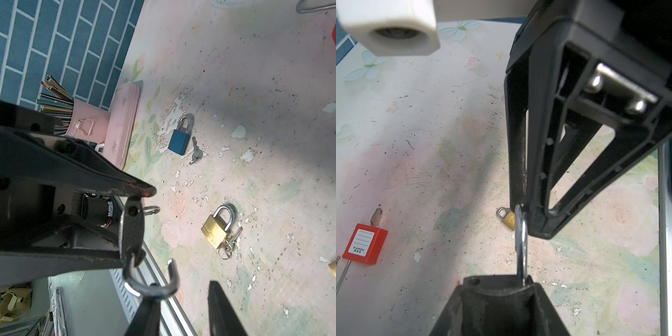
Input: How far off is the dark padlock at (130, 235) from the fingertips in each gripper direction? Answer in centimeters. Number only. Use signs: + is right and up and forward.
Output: (-2.5, 1.6, 1.9)
